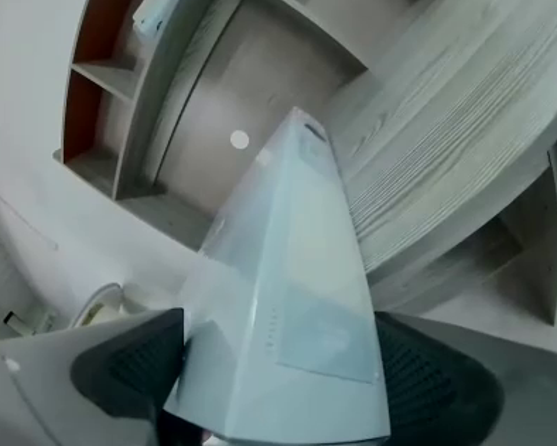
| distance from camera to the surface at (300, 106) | 0.442 m |
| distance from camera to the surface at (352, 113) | 0.233 m |
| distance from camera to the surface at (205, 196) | 0.631 m |
